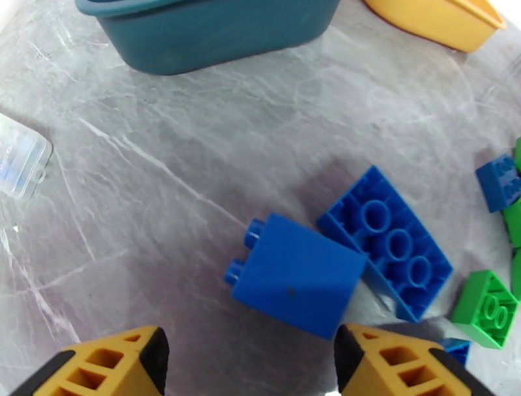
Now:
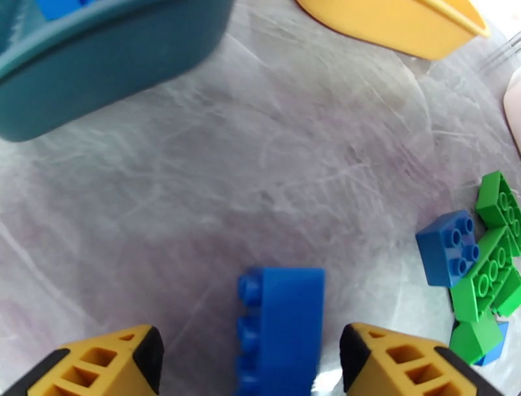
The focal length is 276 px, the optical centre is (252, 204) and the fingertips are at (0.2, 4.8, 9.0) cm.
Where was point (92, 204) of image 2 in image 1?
[242, 122]
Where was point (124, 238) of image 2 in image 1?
[273, 146]
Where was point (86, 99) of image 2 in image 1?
[240, 45]
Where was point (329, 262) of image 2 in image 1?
[422, 178]
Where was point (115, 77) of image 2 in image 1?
[268, 31]
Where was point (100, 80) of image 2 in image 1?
[259, 29]
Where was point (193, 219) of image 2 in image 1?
[328, 136]
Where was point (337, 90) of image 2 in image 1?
[407, 66]
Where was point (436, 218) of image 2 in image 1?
[486, 162]
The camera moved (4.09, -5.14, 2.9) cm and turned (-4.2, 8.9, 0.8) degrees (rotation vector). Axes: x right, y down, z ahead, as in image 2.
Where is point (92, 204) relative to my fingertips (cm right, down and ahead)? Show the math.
In image 1: (242, 122)
Lens distortion: small
Without the rotation = (242, 122) rotated by (4.2, -8.9, -0.8) degrees = (196, 98)
Parallax in y = 98 − 204 = -106 px
Pixels from centre = 98 − 204 = -106 px
Depth = (focal length × move down − pixels from centre × move ahead) ÷ parallax = (276 × (-5.14) − (-106) × 2.9) ÷ (-106) = (-1418.64 − (-307.4)) ÷ (-106) = -1111.24 ÷ (-106) = 10.5 cm
Right of the camera ≈ -7.0 cm
Down from the camera ≈ 0.0 cm
Offset = (right, down, depth) − fingertips = (-7.0, 0.0, 10.5) − (0.2, 4.8, 9.0) = (-7.2, -4.8, 1.5) cm
Between the fingers? no
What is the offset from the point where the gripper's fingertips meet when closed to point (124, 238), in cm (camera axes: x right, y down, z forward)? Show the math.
In image 1: (273, 146)
Lens distortion: small
Without the rotation = (273, 146) rotated by (4.2, -8.9, -0.8) degrees = (229, 124)
Parallax in y = 124 − 238 = -114 px
Pixels from centre = 124 − 204 = -80 px
Depth = (focal length × move down − pixels from centre × move ahead) ÷ parallax = (276 × (-5.14) − (-80) × 2.9) ÷ (-114) = (-1418.64 − (-232)) ÷ (-114) = -1186.64 ÷ (-114) = 10.4 cm
Right of the camera ≈ -5.3 cm
Down from the camera ≈ 1.4 cm
Offset = (right, down, depth) − fingertips = (-5.3, 1.4, 10.4) − (0.2, 4.8, 9.0) = (-5.5, -3.4, 1.4) cm
Between the fingers? no
